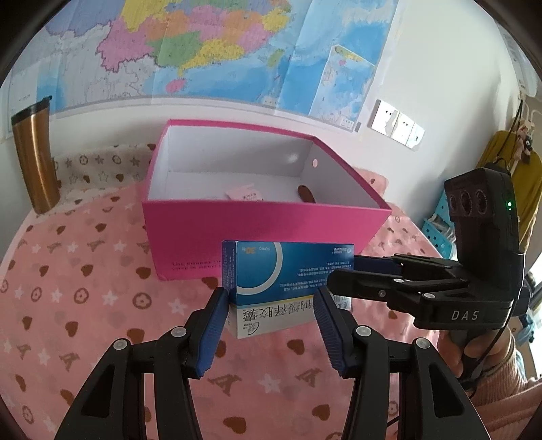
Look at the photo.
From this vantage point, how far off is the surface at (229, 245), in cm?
12.1

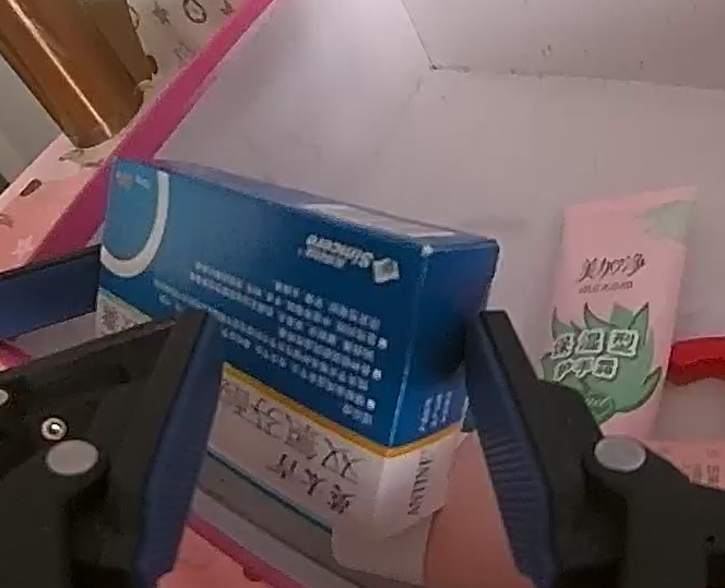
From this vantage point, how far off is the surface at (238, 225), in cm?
13.7

